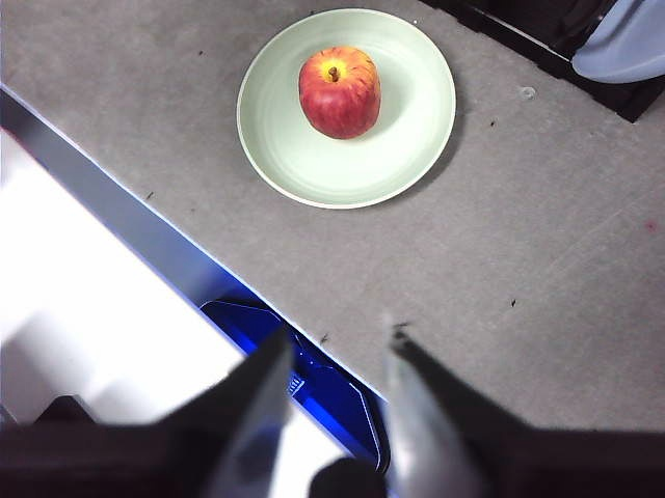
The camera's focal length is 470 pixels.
Q1. the camera and pixel x=561, y=233 more than 20 cm apart? Write 1 for yes and 0 for no.
A1. 1

Q2. How far away does pixel x=72, y=27 sit from the point where this was shot (cm)?
A2. Roughly 50.7 cm.

Q3. Which is nearer to us in this shot, pixel x=240, y=385 or pixel x=339, y=294?
A3. Pixel x=240, y=385, by the look of it.

Q4. which one closer to camera, pixel x=4, y=197 or pixel x=516, y=324?
A4. Pixel x=516, y=324, by the look of it.

